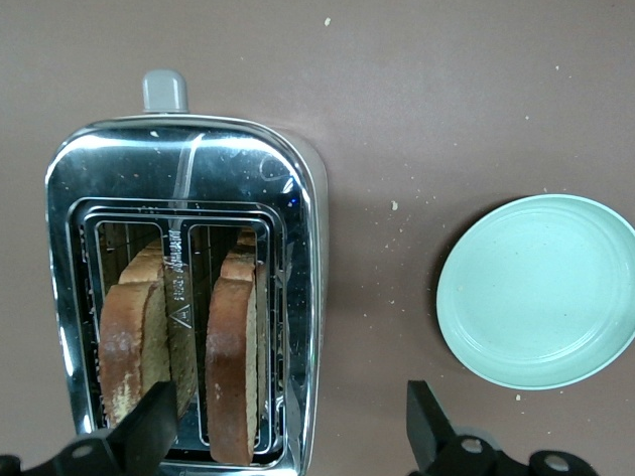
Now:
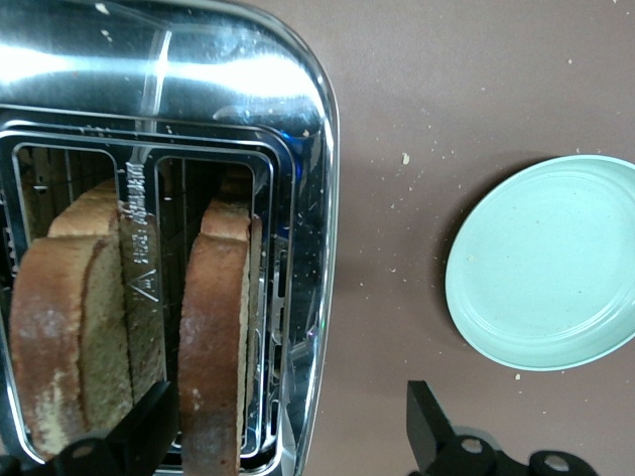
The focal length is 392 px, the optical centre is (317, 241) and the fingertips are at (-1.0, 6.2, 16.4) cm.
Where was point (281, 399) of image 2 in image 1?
[285, 403]
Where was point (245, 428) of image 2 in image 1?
[258, 428]
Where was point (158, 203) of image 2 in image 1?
[191, 257]
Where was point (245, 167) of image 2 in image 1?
[250, 229]
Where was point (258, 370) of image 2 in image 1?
[267, 381]
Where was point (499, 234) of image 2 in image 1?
[483, 266]
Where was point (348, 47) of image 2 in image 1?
[339, 119]
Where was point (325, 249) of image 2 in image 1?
[310, 284]
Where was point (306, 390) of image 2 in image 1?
[305, 395]
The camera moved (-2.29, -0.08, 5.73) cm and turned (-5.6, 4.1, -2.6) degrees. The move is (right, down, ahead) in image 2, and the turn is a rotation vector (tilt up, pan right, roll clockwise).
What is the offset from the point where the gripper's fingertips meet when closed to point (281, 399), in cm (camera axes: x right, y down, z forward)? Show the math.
Match in image 1: (285, 403)
Lens distortion: small
Corrected for the turn = (285, 403) rotated by (5.6, -4.1, 2.6) degrees = (252, 359)
Disparity in y = 359 - 399 = -40 px
Pixels from centre = 359 - 241 = 118 px
Depth = (focal length × move down - pixels from centre × move ahead) / disparity = (392 × (-0.08) - 118 × 5.73) / (-40) = (-31.36 - 676.14) / (-40) = -707.5 / (-40) = 17.7 cm
Right of the camera = (x - centre x) × depth / focal length = (281 - 317) × 17.7 / 392 = -1.6 cm
Down from the camera = (y - centre y) × depth / focal length = (399 - 241) × 17.7 / 392 = 7.1 cm
Offset = (right, down, depth) - fingertips = (-1.6, 7.1, 17.7) - (-1.0, 6.2, 16.4) = (-0.6, 0.9, 1.3) cm
Between the fingers? maybe
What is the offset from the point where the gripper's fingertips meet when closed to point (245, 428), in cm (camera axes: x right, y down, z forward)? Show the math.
Match in image 1: (258, 428)
Lens distortion: small
Corrected for the turn = (258, 428) rotated by (5.6, -4.1, 2.6) degrees = (225, 382)
Disparity in y = 382 - 428 = -46 px
Pixels from centre = 382 - 241 = 141 px
Depth = (focal length × move down - pixels from centre × move ahead) / disparity = (392 × (-0.08) - 141 × 5.73) / (-46) = (-31.36 - 807.93) / (-46) = -839.29 / (-46) = 18.2 cm
Right of the camera = (x - centre x) × depth / focal length = (245 - 317) × 18.2 / 392 = -3.3 cm
Down from the camera = (y - centre y) × depth / focal length = (428 - 241) × 18.2 / 392 = 8.7 cm
Offset = (right, down, depth) - fingertips = (-3.3, 8.7, 18.2) - (-1.0, 6.2, 16.4) = (-2.3, 2.5, 1.8) cm
Between the fingers? no
